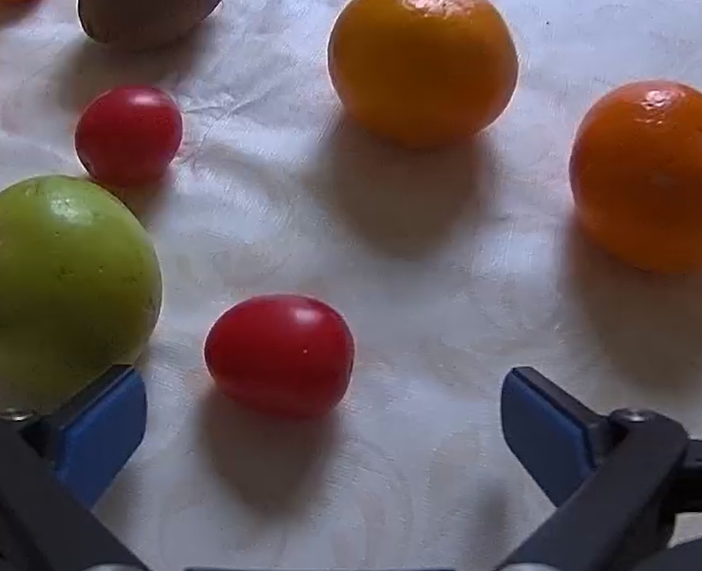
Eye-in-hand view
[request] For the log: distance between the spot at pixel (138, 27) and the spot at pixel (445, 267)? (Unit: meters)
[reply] 0.130
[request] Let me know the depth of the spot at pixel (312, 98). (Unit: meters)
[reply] 0.230
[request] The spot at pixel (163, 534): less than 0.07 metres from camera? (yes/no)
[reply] No
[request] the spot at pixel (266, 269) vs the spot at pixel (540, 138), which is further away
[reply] spot at pixel (540, 138)
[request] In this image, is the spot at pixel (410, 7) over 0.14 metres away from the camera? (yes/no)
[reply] Yes
